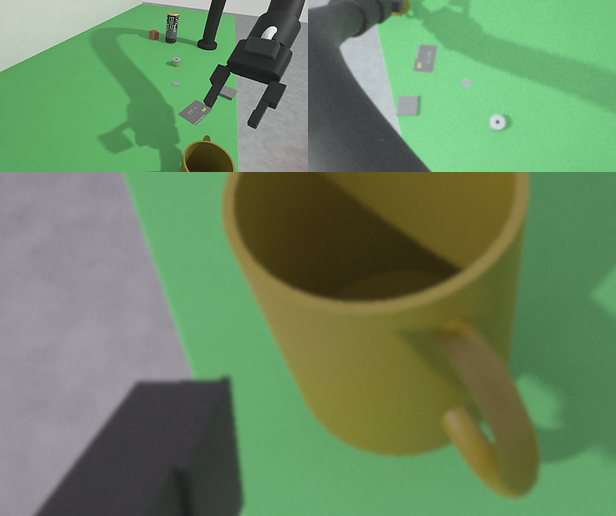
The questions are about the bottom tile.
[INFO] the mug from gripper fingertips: 150 mm
